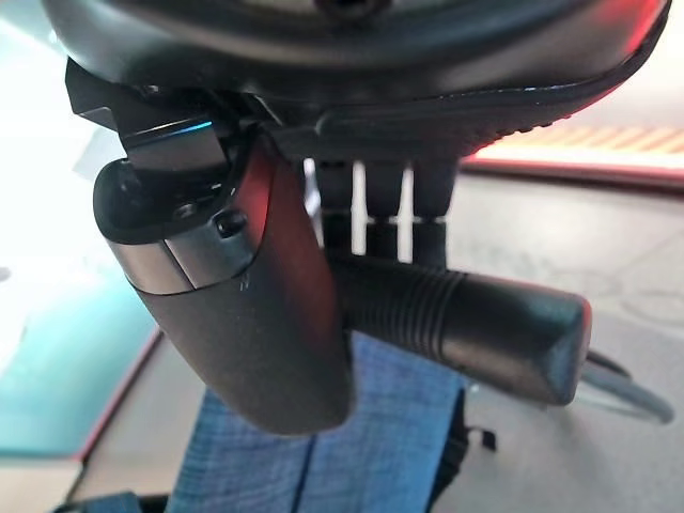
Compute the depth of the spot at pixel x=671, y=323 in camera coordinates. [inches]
~23.0 inches.
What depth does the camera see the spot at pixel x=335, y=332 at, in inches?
~3.4 inches.
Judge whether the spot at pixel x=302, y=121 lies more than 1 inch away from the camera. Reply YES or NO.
YES.
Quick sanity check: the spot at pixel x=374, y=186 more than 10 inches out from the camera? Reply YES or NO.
NO.
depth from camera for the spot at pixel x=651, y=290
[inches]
~24.6 inches.
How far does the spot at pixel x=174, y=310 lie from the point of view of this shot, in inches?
~2.6 inches.
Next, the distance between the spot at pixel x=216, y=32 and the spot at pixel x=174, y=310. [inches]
~1.9 inches.
